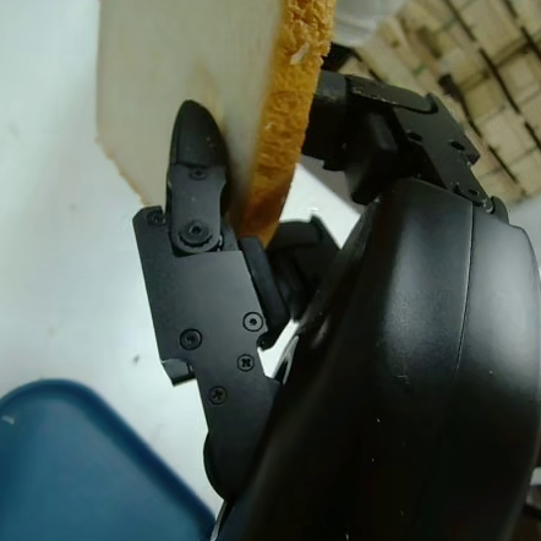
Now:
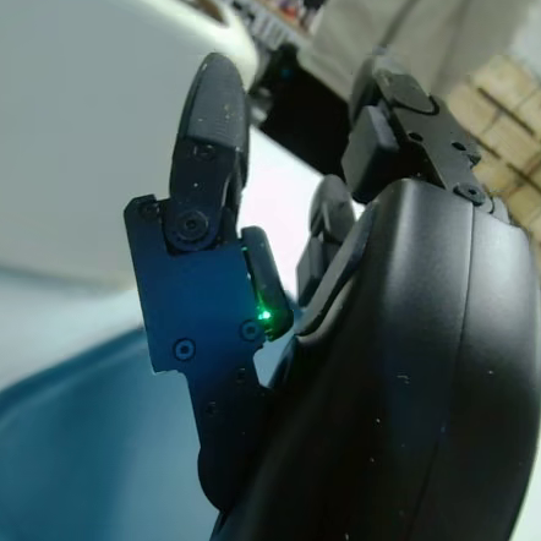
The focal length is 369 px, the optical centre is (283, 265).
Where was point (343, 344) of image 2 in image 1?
on the gripper
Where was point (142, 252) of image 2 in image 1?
on the gripper
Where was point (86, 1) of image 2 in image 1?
out of view
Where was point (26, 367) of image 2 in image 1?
out of view
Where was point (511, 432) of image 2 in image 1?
on the gripper
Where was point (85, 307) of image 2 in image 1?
out of view
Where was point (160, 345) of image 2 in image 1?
on the gripper
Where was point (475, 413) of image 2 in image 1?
on the gripper
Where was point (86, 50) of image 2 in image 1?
out of view
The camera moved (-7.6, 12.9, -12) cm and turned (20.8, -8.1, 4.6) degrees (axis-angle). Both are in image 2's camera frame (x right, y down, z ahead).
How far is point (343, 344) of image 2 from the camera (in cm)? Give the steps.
Match in image 1: it moves with the camera, so can't triangulate
Depth by eye ≈ 6.0 cm
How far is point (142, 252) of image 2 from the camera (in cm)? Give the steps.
Match in image 1: it moves with the camera, so can't triangulate
Depth by eye ≈ 7.7 cm
